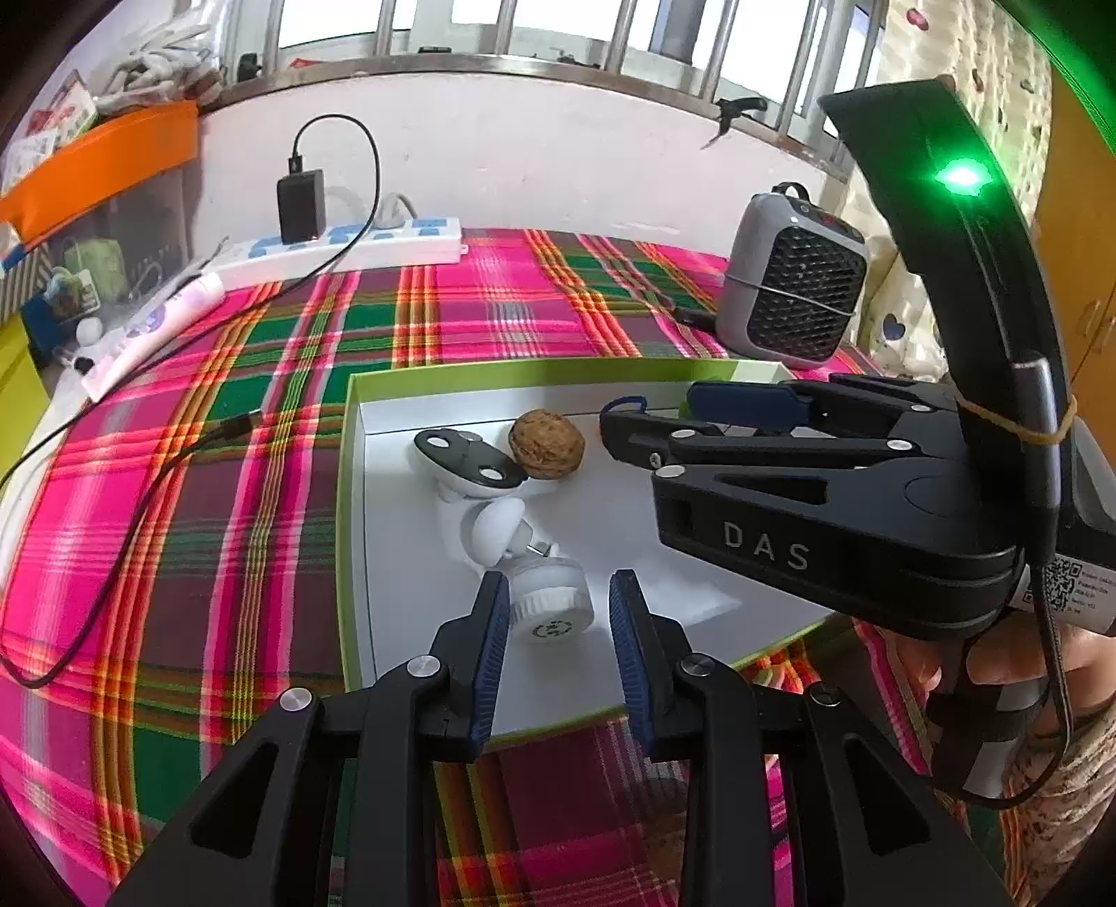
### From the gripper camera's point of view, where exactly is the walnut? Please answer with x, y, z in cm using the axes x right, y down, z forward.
(-0.4, -1.1, 17.1)

